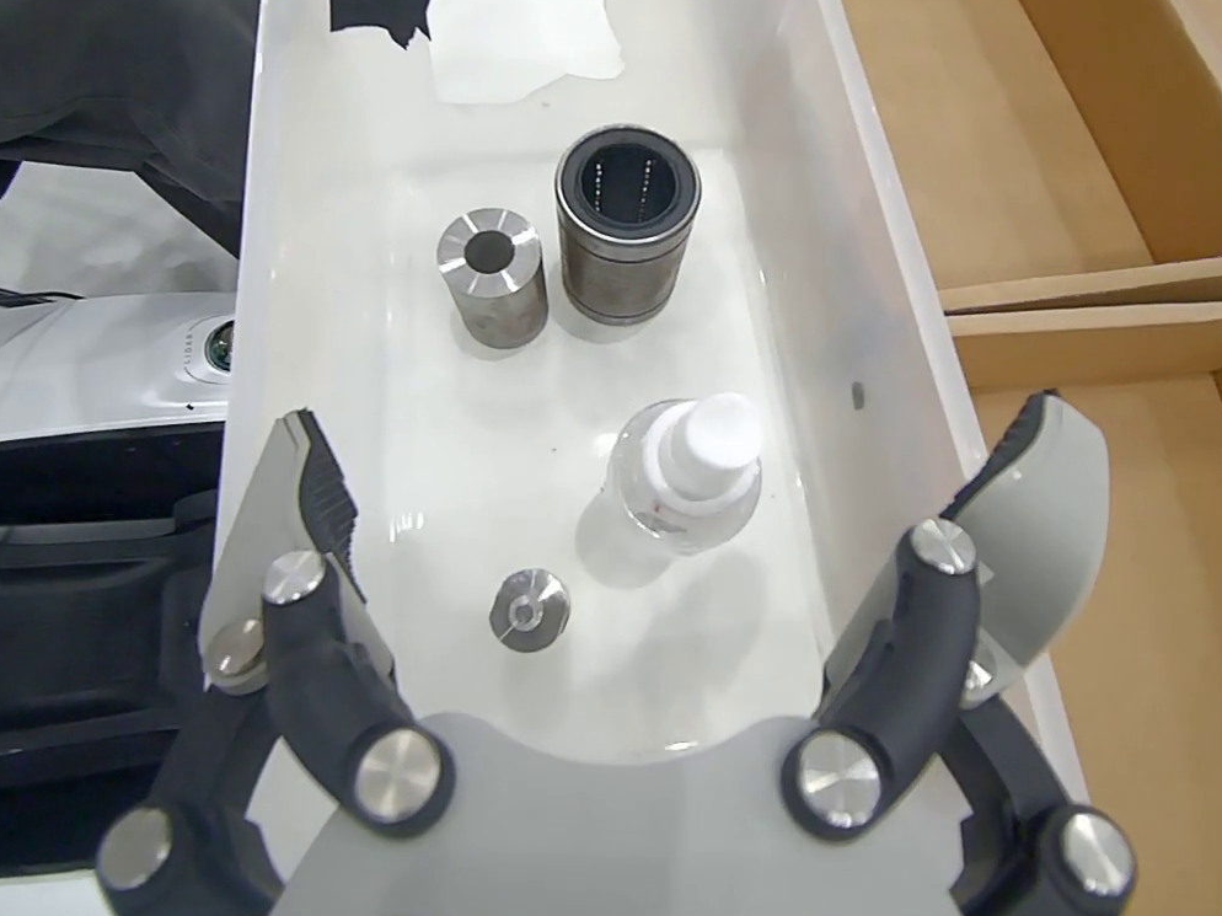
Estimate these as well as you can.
Q: Distance between the white paper scrap at (526, 46) and the grey steel cylinder at (492, 272) please
Give it in centimeters. Roughly is fine. Return JSON.
A: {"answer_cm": 10}
Q: Does the small metal knob at (531, 606) fit in 1 centimetre of space side to side? Return JSON.
A: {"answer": false}
Q: Quick one: depth of the grey steel cylinder at (492, 272)? Give it in centimeters. Roughly is fine. Return JSON.
A: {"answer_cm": 21}
